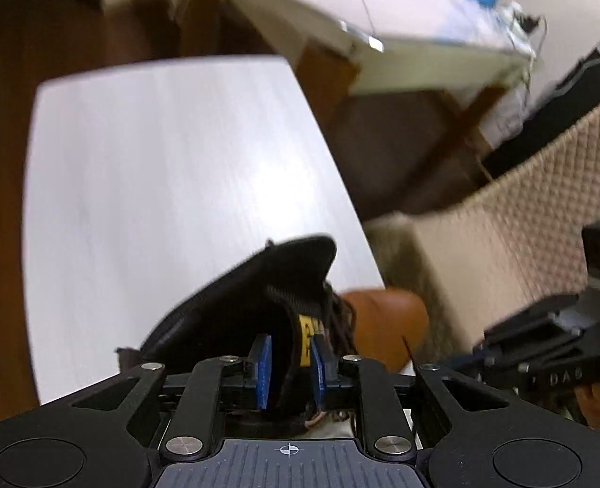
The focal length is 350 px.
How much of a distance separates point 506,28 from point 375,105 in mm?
823

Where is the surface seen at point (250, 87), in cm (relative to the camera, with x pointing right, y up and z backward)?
(-7.0, 22.8, -48.0)

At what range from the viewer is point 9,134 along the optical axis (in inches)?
38.11

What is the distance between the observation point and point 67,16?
130.5 cm

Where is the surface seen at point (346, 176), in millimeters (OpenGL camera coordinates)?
(182, 262, -1360)

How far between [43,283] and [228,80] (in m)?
0.364

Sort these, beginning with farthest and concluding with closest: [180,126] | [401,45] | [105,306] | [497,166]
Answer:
[497,166], [401,45], [180,126], [105,306]

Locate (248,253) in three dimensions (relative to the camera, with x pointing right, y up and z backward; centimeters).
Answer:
(-5.5, -1.0, -38.1)

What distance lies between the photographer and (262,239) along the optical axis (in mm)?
393

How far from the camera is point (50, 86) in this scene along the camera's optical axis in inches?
15.01

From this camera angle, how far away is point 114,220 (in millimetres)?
345

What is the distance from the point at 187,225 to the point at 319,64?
41.2 cm

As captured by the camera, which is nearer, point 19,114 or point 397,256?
point 397,256

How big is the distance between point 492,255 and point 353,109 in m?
0.997

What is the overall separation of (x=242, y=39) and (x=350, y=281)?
1.538 metres

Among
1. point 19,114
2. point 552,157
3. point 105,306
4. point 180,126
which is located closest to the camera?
point 105,306

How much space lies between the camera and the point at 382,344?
0.313 m

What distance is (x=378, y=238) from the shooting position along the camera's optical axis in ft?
2.723

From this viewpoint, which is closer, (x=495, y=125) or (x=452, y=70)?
(x=452, y=70)

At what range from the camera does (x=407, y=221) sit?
0.783 metres

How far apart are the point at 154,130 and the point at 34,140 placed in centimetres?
16.5

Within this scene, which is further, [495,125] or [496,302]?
[495,125]

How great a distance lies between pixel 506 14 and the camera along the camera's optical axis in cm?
86.3
